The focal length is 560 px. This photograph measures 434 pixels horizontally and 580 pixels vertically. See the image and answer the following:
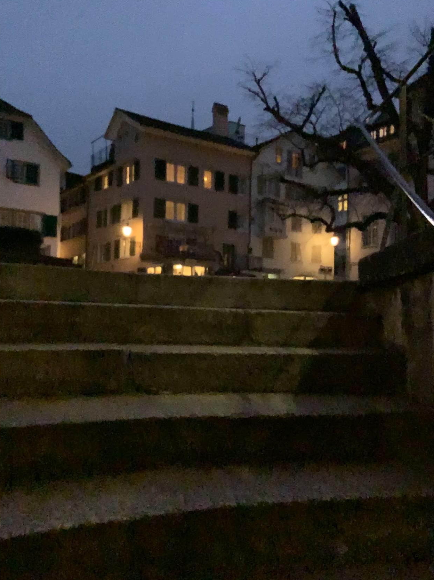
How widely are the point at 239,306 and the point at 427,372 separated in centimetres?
95

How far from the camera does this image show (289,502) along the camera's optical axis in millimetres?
1511

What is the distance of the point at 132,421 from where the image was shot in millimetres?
1677

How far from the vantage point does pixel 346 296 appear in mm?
2847

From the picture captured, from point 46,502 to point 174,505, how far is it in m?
0.32

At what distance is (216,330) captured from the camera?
2439mm

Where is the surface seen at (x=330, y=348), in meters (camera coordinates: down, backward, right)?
(0.25, -2.42, 0.49)

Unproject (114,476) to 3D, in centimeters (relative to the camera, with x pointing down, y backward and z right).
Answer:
(54, -165, -30)

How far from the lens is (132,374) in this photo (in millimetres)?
1999

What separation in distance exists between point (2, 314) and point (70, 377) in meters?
0.41

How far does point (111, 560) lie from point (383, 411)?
1.07 m

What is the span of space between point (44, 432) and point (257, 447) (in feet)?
2.18

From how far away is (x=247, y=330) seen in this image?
2484 mm

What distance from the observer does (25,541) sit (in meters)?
1.22

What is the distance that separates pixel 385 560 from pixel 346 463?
375mm

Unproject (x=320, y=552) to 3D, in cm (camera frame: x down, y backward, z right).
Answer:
(69, -148, 27)

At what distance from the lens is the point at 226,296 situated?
276cm

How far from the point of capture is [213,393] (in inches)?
79.2
